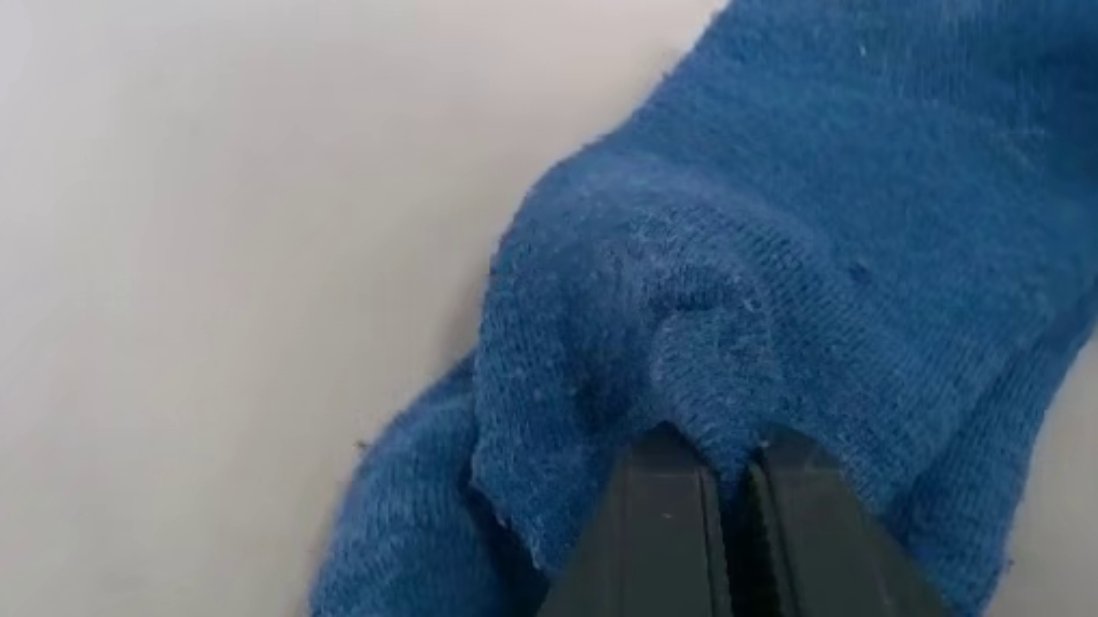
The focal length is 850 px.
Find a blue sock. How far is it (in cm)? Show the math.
Location: (859, 234)
Endpoints: (544, 178), (1023, 479)
Size in pixels = sqrt((1023 - 544)^2 + (479 - 178)^2) = 566 px
True size: about 8.3 cm
Depth = focal length * true size / size in pixels = 850 * 8.3 / 566 = 12.5 cm
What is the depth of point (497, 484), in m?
0.105
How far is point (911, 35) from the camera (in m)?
0.156
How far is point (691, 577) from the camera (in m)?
0.067
